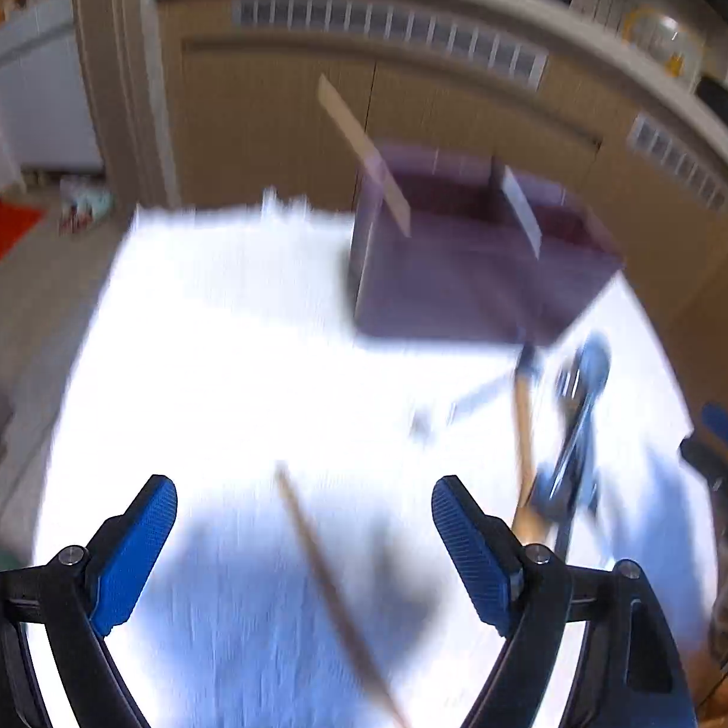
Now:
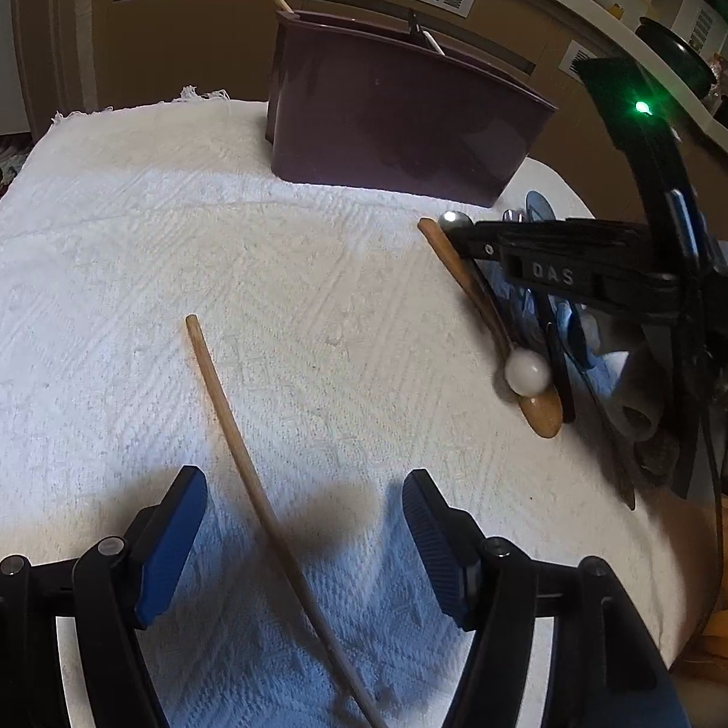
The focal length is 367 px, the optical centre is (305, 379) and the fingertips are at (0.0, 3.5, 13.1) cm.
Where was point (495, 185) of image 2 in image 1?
[559, 323]
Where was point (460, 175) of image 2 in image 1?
[528, 320]
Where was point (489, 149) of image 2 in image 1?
[556, 298]
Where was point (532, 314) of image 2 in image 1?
[560, 478]
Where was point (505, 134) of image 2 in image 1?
[572, 287]
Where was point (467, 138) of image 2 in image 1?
[537, 292]
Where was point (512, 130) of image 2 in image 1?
[579, 284]
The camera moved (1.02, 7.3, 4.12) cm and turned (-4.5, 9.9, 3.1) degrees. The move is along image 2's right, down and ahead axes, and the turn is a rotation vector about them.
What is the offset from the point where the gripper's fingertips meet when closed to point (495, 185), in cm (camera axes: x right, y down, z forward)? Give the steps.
In image 1: (559, 323)
Lens distortion: too large to triangulate
Estimated depth ≈ 22.0 cm
Right of the camera ≈ 14.3 cm
Down from the camera ≈ -14.6 cm
From the fingertips = (right, down, depth) - fingertips = (14.3, -14.6, 22.0) - (0.0, 3.5, 13.1) = (14.3, -18.1, 8.9) cm
Between the fingers? no
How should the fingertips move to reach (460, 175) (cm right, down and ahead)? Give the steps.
In image 1: (528, 320)
Lens distortion: too large to triangulate
Estimated depth ≈ 21.0 cm
Right of the camera ≈ 10.8 cm
Down from the camera ≈ -14.2 cm
From the fingertips = (right, down, depth) - fingertips = (10.8, -14.2, 21.0) - (0.0, 3.5, 13.1) = (10.8, -17.7, 7.9) cm
Between the fingers? no
